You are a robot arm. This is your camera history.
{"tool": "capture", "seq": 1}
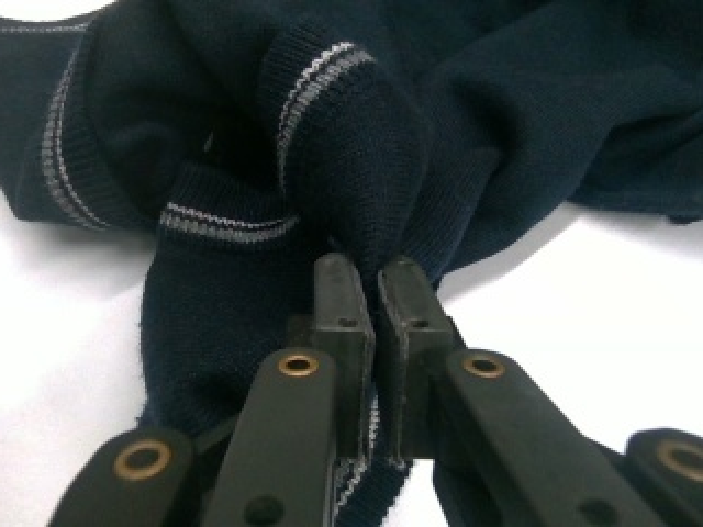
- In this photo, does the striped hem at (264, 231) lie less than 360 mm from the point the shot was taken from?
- yes
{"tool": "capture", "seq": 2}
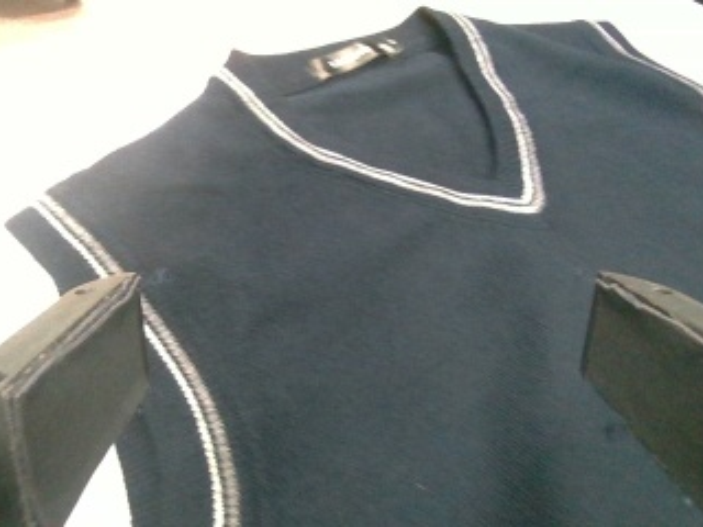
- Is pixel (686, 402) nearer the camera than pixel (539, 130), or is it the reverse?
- pixel (686, 402)
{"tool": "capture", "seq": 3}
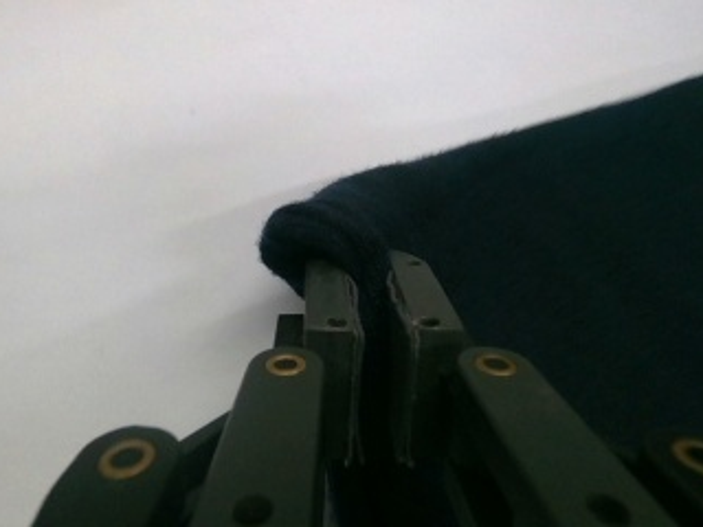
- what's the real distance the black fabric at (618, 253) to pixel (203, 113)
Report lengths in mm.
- 132 mm
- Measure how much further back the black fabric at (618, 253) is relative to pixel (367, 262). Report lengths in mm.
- 31 mm
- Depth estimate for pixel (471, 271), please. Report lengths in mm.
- 109 mm
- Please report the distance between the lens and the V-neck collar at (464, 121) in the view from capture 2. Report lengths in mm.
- 283 mm
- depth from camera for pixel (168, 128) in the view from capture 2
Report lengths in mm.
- 243 mm
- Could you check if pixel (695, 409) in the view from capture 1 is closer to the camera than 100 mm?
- no
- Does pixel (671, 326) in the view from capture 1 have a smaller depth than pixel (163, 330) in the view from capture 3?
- no
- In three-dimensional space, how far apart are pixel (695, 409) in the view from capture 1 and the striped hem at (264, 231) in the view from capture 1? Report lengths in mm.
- 168 mm
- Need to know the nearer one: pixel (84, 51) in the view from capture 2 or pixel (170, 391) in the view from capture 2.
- pixel (170, 391) in the view from capture 2
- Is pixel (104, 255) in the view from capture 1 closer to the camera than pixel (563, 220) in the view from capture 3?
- no
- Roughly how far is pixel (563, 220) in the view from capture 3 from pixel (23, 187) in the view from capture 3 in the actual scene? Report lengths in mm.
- 150 mm
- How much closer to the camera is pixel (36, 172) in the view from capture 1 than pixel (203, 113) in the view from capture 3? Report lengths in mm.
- 27 mm
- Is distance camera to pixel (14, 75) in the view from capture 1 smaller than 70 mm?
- no
